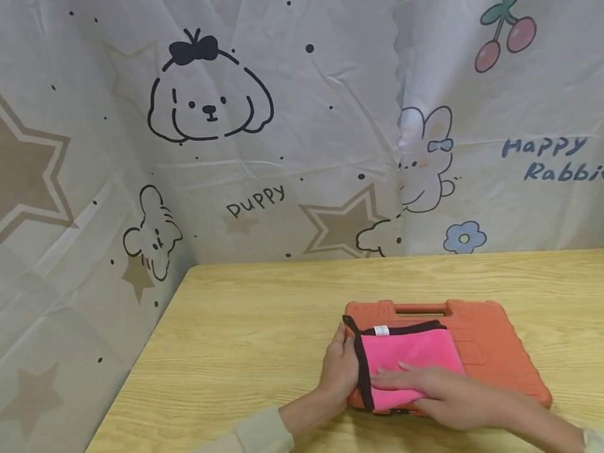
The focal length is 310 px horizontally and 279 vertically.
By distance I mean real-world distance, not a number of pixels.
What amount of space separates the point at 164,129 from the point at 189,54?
155 millimetres

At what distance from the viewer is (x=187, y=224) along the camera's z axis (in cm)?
74.5

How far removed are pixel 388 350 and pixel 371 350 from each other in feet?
0.083

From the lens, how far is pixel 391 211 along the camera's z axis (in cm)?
67.8

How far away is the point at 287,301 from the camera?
668mm

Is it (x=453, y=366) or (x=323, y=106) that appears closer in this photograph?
(x=453, y=366)

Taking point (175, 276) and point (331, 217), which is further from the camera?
point (175, 276)

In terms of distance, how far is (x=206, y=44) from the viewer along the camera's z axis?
0.515 metres

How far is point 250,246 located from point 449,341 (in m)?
0.477

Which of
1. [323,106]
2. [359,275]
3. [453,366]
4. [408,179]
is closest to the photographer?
[453,366]

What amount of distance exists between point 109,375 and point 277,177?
49.0 centimetres

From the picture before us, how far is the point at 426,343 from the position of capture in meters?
0.461

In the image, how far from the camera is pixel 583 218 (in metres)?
0.667

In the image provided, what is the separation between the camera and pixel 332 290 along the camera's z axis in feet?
2.231

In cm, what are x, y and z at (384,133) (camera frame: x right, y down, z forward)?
(15.3, -19.3, 58.1)

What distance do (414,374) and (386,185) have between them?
391mm

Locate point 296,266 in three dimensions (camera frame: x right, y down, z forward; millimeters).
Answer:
(-14, 108, 764)

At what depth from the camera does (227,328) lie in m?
0.623

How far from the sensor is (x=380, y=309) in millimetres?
558

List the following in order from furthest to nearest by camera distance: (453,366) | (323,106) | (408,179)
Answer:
(408,179) > (323,106) > (453,366)

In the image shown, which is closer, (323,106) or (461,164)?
(323,106)

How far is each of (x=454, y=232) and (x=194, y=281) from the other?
62.8cm

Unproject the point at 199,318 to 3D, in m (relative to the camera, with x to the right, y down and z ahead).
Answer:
(-0.215, 0.213, 0.655)
